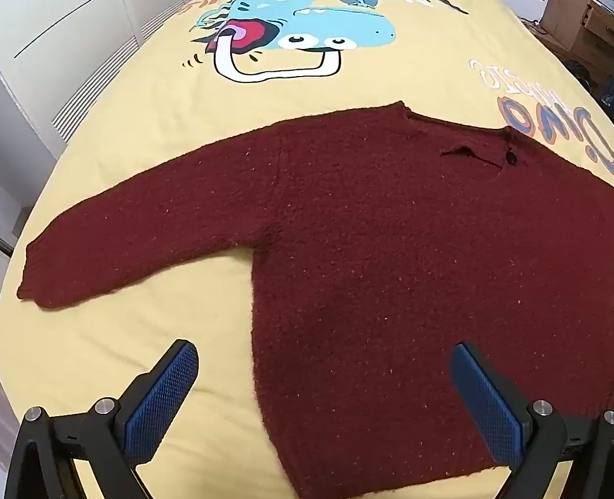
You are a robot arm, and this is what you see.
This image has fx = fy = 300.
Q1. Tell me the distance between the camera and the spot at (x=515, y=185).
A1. 31.3 cm

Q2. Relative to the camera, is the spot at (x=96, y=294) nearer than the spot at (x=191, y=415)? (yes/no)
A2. No

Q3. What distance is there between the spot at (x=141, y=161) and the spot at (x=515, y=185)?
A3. 51.3 cm

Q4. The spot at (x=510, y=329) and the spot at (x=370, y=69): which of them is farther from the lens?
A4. The spot at (x=370, y=69)

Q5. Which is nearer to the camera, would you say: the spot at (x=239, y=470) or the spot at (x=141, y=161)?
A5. The spot at (x=239, y=470)

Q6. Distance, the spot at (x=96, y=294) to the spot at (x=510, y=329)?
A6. 46.1 cm

